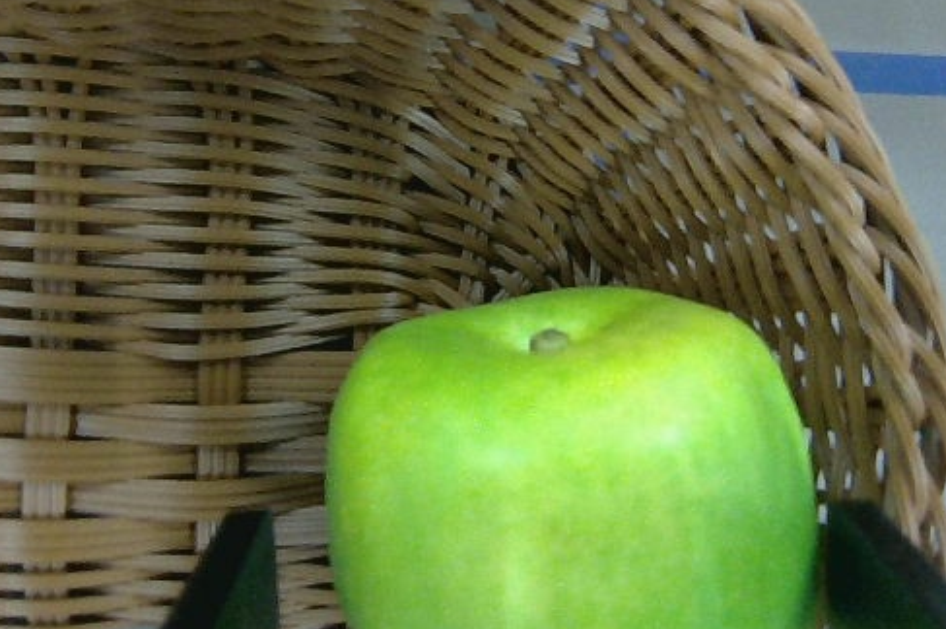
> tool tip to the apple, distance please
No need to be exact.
approx. 37 mm
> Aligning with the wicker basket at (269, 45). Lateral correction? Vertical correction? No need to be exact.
56 mm to the left / 88 mm up
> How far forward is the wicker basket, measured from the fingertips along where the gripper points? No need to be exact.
approx. 35 mm
